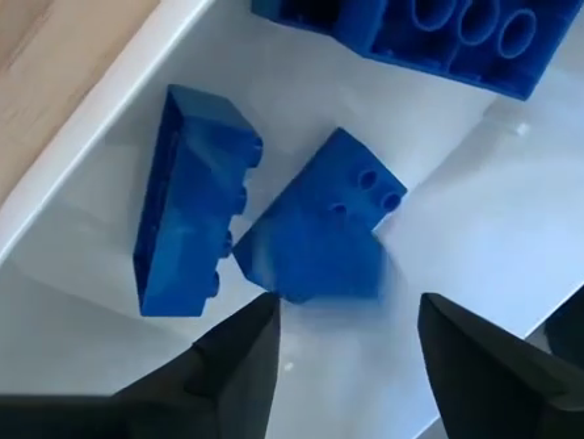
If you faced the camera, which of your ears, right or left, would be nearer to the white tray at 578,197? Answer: Left
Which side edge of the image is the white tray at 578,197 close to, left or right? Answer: Right
